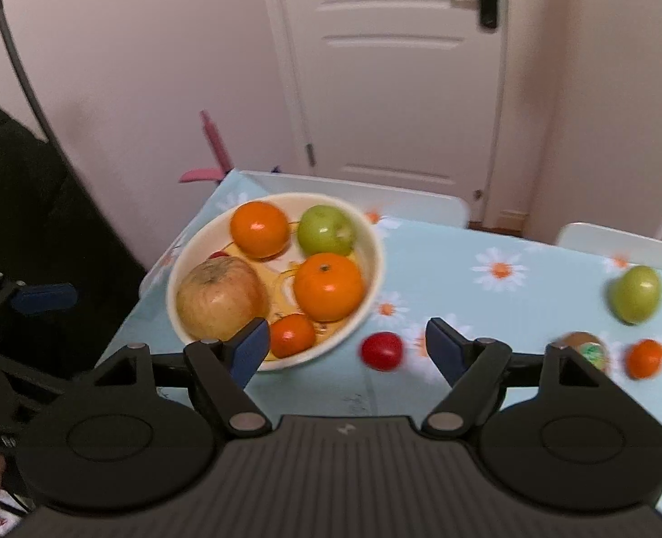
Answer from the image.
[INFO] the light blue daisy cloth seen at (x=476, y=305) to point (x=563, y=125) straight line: 85.6 cm.
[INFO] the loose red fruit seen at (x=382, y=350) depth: 23.9 cm.
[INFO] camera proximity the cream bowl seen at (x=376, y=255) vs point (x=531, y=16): The cream bowl seen at (x=376, y=255).
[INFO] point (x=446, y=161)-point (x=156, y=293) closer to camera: Point (x=156, y=293).
